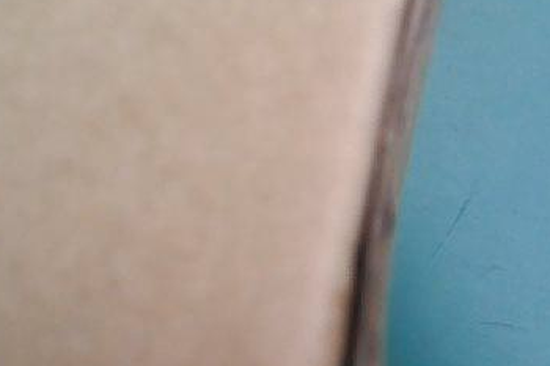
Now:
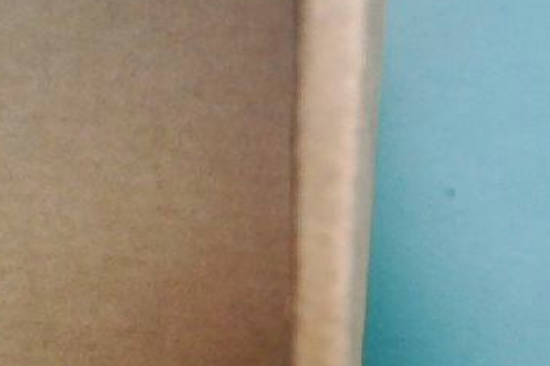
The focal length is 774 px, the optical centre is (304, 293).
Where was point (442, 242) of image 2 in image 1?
[549, 245]
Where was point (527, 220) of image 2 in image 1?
out of view
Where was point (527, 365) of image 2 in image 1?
out of view
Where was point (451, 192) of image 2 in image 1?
out of view
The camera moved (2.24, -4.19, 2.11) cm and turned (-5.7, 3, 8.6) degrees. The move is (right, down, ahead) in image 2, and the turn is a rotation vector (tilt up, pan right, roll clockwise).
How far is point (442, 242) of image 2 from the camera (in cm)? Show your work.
Match in image 1: (549, 245)
Lens distortion: small
Without the rotation = (549, 245) rotated by (5.7, -3, -8.6) degrees = (493, 135)
Shift in y = 135 - 242 = -107 px
Pixels from centre = 135 - 293 = -158 px
Depth = (focal length · move down - pixels from centre · move ahead) / shift = (774 · (-4.19) - (-158) · 2.11) / (-107) = (-3243.06 - (-333.38)) / (-107) = -2909.68 / (-107) = 27.2 cm
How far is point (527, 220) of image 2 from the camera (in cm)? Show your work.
Match in image 1: out of view, so can't triangulate
Depth by eye ≈ 27.0 cm
